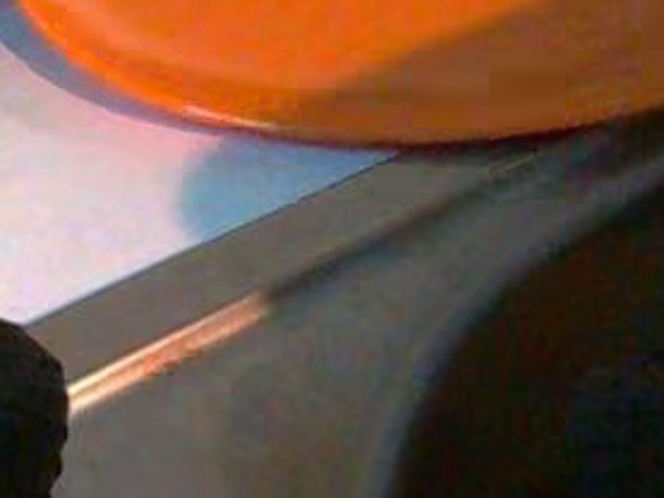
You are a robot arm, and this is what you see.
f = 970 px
<question>For this image, is the camera closer to the spot at (423, 5) or not, when compared with the spot at (13, 223)?</question>
<answer>No</answer>
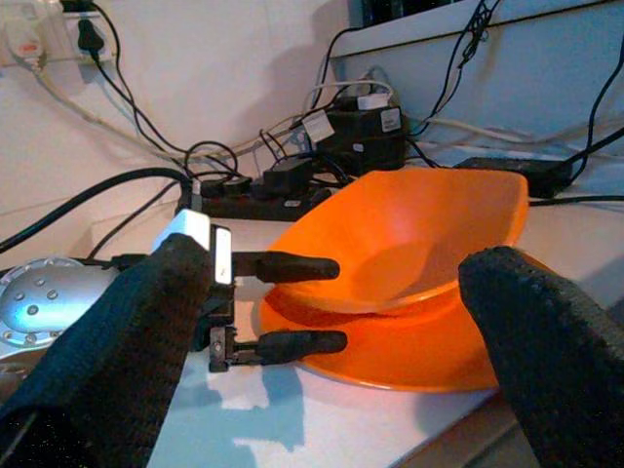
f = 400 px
<question>For this image, is the camera closer to the spot at (417, 19) or not, when compared with the spot at (478, 412)?</question>
<answer>No</answer>
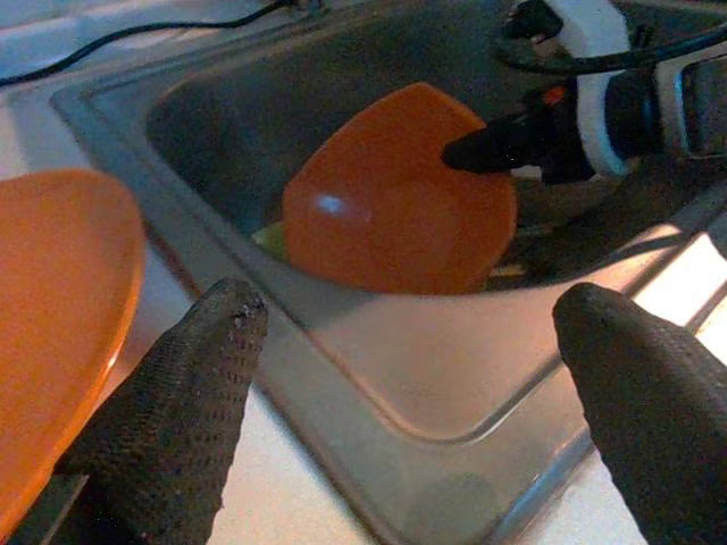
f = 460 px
<question>For this image, is the camera closer to the spot at (293, 418) or not, when compared with the spot at (486, 147)?</question>
<answer>Yes</answer>
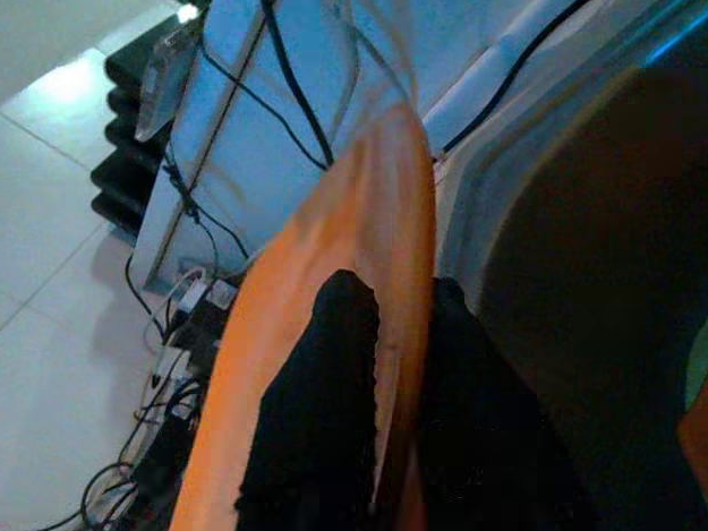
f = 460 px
<question>For this image, is the camera closer to the spot at (214, 303) or not, when compared with the spot at (525, 57)?</question>
<answer>No</answer>
